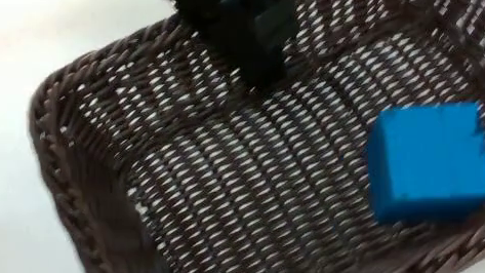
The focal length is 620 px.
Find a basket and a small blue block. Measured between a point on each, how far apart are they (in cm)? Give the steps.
Basket: at (212, 195), depth: about 49.5 cm
Small blue block: at (429, 159), depth: about 42.8 cm
Gap across the image: about 15.0 cm
Depth gap = 49.5 - 42.8 = 6.7 cm
Straight-line distance = sqrt(gap across the image^2 + depth gap^2) = sqrt(15.0^2 + 6.7^2) = 16.4 cm
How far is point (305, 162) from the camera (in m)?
0.507
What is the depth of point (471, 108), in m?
0.441
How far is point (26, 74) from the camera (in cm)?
57.9
